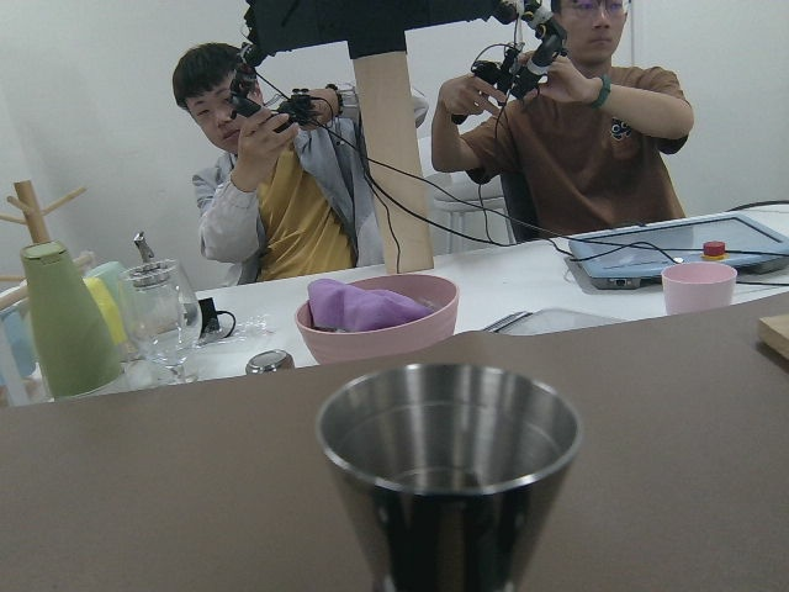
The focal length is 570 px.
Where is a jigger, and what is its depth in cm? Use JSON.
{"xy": [450, 455], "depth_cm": 23.1}
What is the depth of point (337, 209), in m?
1.515
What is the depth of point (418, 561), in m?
0.176
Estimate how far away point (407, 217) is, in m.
1.068
